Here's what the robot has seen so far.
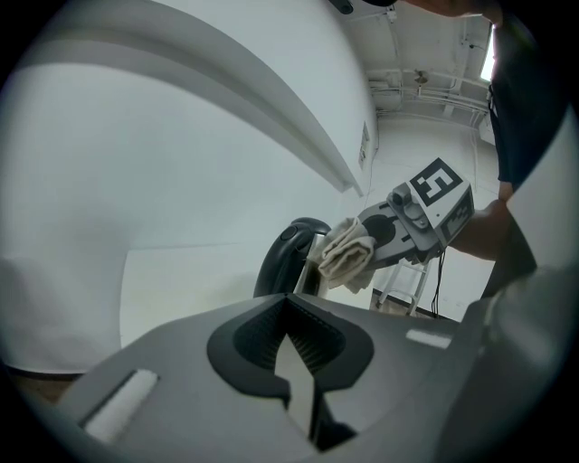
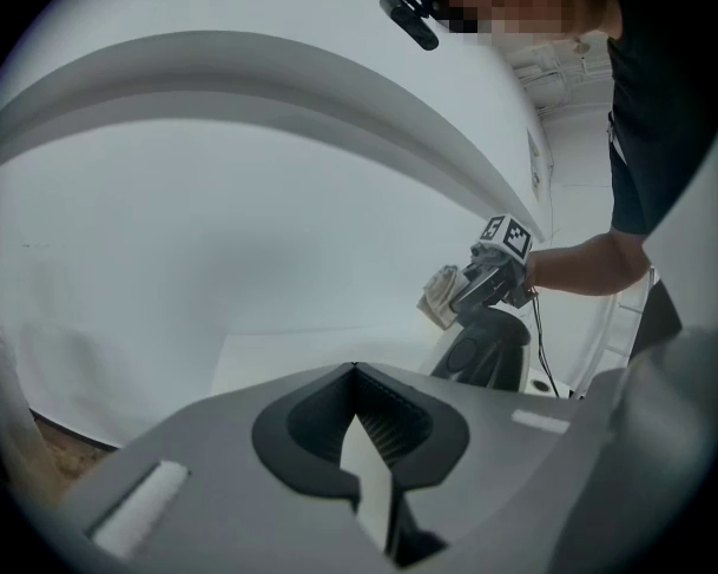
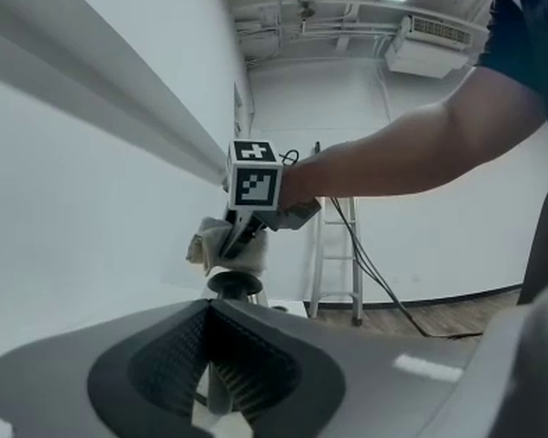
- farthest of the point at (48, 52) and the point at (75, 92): The point at (75, 92).
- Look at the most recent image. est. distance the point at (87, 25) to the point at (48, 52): 11.8 cm.
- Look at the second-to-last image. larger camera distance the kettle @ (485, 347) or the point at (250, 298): The point at (250, 298).
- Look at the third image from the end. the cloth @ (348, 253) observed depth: 15.0 cm.
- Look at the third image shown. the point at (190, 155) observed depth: 103.5 cm.
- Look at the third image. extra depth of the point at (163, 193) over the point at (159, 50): 37.0 cm.
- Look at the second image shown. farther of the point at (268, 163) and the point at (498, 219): The point at (268, 163).
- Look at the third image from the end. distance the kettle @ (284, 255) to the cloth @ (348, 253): 8.3 cm.
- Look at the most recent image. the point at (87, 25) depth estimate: 20.4 cm.
